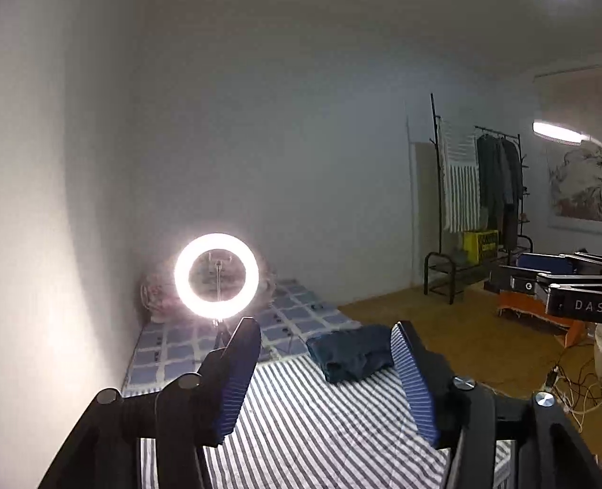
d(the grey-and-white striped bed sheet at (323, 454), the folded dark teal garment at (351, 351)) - 41.2 centimeters
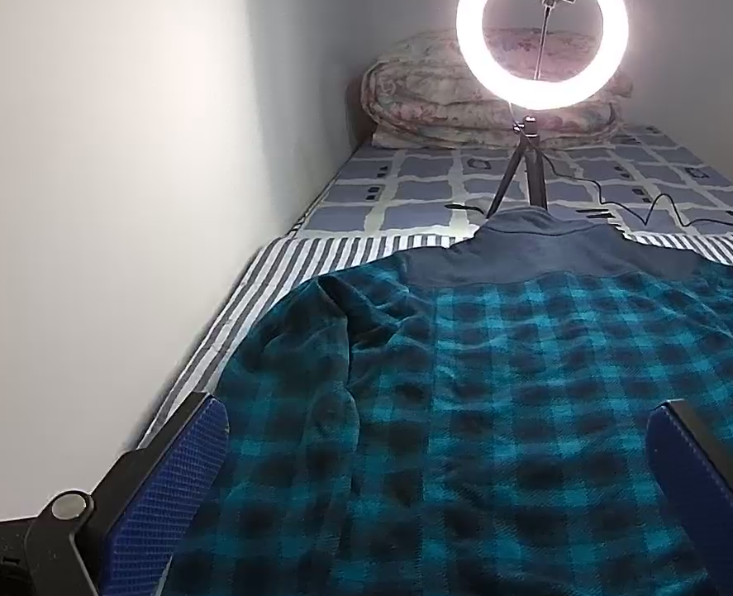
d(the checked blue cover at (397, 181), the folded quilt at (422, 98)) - 38.8 centimeters
